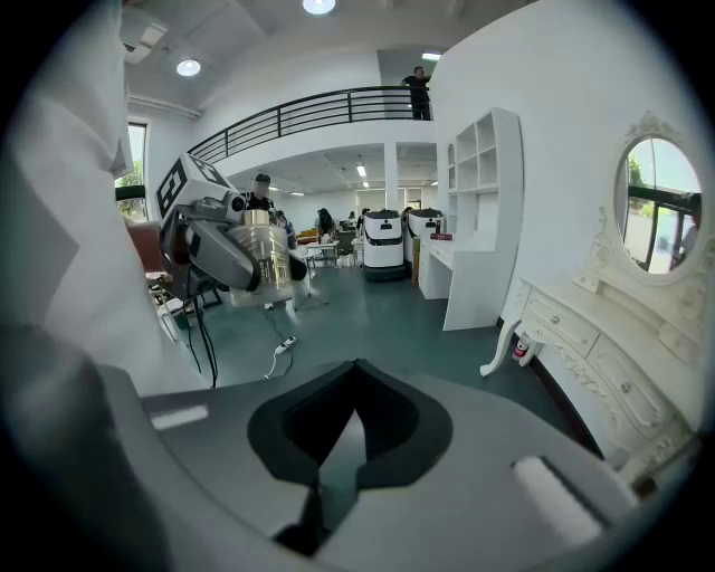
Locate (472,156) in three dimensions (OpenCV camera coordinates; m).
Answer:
(1.091, -1.187, 1.197)

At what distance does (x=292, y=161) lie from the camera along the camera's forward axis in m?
3.25

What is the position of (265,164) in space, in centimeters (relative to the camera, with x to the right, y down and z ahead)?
(-213.2, -270.9, 315.4)

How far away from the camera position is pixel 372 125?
8.706 ft

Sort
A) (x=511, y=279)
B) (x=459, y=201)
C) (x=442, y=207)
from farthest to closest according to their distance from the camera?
(x=442, y=207) → (x=459, y=201) → (x=511, y=279)

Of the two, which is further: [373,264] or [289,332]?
[373,264]

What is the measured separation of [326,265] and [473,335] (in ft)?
10.27

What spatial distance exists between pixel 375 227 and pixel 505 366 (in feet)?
7.88

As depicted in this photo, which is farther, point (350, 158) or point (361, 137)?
point (350, 158)

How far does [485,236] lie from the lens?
1413mm

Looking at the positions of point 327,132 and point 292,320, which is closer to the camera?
point 292,320

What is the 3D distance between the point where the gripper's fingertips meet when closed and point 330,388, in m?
0.03

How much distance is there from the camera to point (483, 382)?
2.961 ft

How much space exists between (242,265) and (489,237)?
1852 mm

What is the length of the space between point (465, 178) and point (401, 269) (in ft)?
5.41

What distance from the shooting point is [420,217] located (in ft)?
7.67

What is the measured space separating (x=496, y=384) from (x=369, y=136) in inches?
163.40

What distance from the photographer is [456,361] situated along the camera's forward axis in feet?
3.78

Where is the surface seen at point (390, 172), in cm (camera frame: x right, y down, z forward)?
(66.5, -219.2, 300.8)

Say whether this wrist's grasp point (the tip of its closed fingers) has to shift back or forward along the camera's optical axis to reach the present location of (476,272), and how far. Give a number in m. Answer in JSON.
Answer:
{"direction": "forward", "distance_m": 1.246}

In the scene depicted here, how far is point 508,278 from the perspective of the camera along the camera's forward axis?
1332 mm

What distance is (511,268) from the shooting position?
130.1cm

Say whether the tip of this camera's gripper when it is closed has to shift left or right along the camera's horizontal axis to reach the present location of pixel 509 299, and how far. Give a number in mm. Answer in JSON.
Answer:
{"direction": "right", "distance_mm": 1442}

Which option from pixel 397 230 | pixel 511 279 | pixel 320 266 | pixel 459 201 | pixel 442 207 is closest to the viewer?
pixel 511 279

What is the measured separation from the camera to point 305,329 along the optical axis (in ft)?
5.80

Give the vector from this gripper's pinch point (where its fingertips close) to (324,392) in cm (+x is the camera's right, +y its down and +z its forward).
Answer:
(-0.9, 0.3, -3.2)

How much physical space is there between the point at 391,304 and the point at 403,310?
19.2 cm
